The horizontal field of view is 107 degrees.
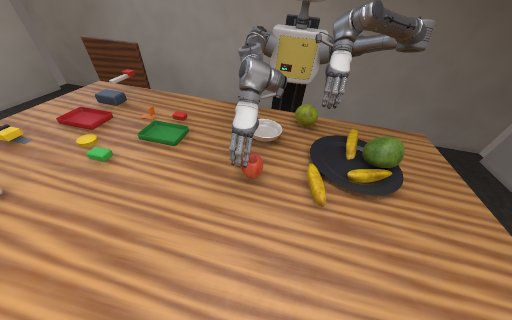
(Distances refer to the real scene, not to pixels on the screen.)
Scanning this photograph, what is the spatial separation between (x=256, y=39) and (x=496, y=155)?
9.936 feet

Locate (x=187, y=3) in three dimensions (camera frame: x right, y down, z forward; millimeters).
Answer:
(-747, -1707, 2089)

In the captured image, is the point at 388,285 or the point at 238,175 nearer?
the point at 388,285

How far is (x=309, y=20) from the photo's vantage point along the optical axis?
1147mm

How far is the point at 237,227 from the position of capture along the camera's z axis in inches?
23.73

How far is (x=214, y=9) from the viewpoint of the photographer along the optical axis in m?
2.073

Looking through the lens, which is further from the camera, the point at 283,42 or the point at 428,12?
the point at 428,12

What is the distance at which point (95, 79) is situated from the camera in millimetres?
2949

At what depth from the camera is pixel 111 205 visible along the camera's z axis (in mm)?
627

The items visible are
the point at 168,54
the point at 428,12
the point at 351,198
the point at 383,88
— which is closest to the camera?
the point at 351,198

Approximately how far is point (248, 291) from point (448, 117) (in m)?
3.048

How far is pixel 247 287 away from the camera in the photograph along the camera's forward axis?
48.2 centimetres

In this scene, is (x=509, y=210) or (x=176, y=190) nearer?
(x=176, y=190)

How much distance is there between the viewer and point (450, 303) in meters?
0.490

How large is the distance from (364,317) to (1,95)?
4.038 meters

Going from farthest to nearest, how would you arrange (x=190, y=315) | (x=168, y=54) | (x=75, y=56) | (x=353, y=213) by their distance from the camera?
(x=75, y=56) → (x=168, y=54) → (x=353, y=213) → (x=190, y=315)

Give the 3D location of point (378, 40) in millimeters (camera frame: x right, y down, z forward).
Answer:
(540, -527, 845)

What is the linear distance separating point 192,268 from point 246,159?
32.4 cm

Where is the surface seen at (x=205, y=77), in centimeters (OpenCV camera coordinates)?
(-67.9, -110.9, 257.5)

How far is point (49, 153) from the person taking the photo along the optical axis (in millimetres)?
784

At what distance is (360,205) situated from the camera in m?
0.706

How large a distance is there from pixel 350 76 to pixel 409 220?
202.0cm

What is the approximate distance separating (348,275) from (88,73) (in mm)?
4017
